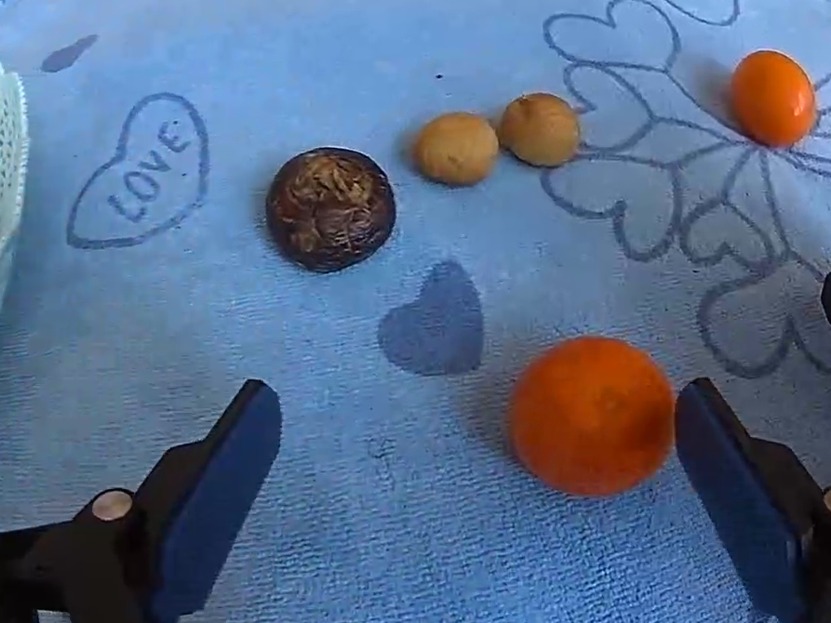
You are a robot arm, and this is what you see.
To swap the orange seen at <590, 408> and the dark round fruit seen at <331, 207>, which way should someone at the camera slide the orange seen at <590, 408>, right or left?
Left.
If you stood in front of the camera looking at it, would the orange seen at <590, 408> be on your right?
No.
